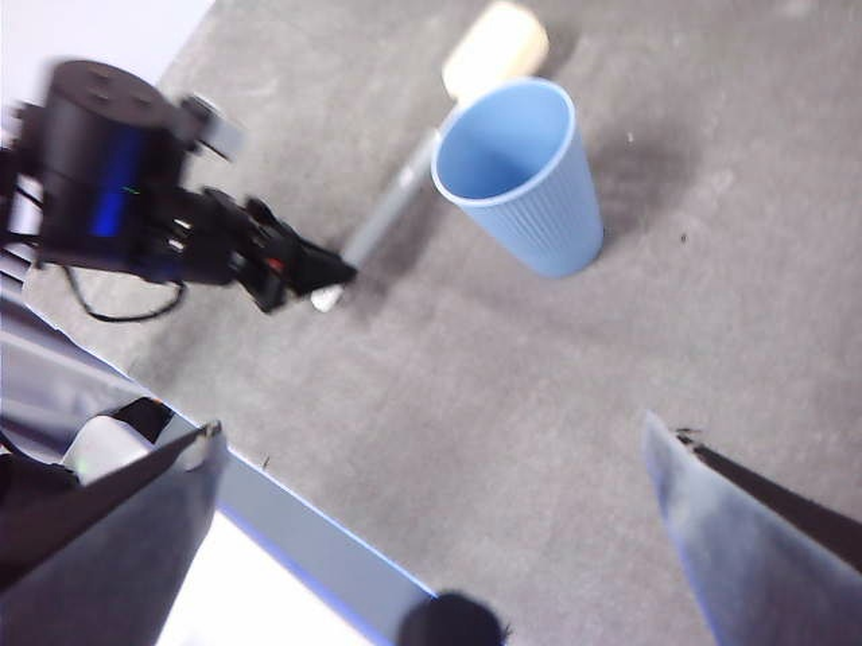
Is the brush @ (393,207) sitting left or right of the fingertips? left
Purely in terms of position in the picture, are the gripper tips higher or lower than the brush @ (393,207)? lower
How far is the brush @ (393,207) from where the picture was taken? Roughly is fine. 490 millimetres
